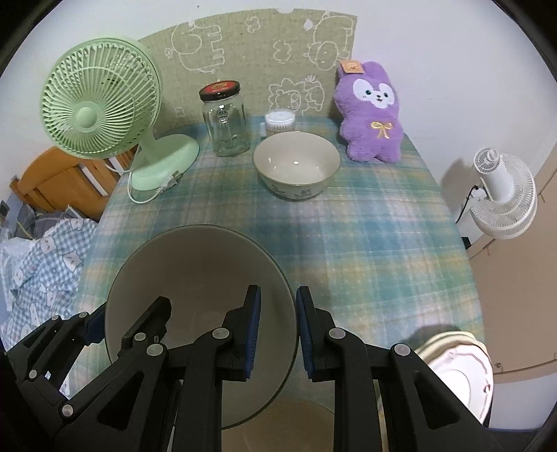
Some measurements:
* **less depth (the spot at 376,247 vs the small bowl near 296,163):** the spot at 376,247
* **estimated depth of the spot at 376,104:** 11.9 inches
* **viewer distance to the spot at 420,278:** 10.1 inches
